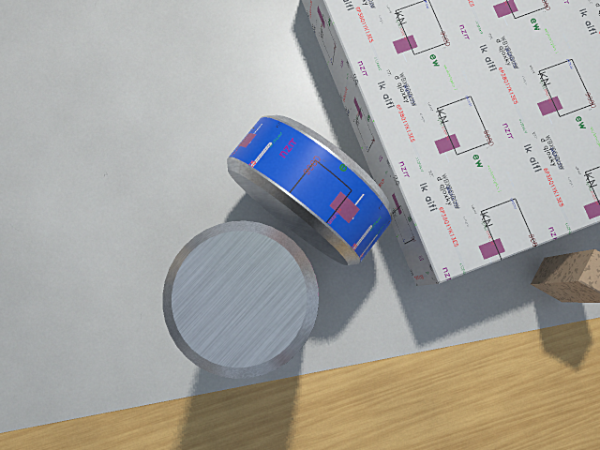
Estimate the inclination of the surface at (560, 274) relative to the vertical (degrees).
0

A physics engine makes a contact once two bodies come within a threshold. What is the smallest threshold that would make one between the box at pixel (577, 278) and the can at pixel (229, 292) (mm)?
127

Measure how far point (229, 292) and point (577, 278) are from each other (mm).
177

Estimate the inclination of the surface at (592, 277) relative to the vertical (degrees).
90

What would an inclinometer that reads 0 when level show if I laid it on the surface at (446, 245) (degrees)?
0

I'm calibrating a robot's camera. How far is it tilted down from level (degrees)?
82

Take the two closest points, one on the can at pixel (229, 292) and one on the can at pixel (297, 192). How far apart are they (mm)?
14

